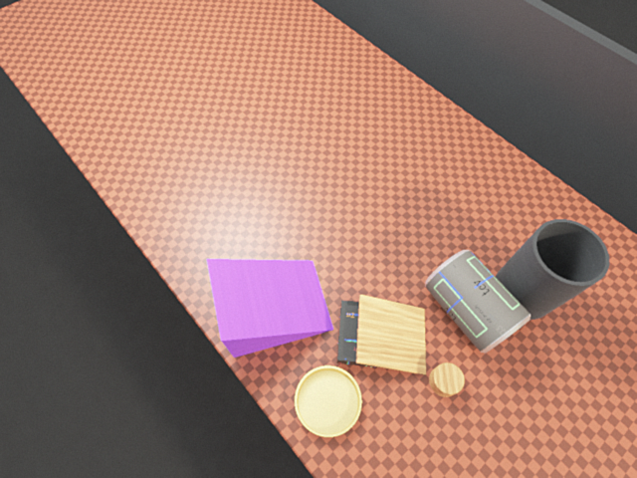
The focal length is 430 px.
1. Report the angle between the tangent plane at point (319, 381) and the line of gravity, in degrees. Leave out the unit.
90
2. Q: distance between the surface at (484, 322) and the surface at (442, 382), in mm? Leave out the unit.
86
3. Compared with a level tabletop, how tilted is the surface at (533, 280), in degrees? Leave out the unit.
90
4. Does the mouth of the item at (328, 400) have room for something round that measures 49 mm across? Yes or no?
yes
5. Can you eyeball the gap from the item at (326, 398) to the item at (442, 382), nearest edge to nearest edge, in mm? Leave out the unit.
87
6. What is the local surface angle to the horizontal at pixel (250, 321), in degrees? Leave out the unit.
32
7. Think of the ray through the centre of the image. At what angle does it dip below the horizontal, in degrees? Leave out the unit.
62
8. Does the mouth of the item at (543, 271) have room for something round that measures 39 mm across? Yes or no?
yes
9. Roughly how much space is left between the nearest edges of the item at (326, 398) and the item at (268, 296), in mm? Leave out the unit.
43
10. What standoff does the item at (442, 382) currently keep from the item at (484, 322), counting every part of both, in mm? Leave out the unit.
33
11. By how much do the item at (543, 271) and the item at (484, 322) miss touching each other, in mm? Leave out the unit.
4
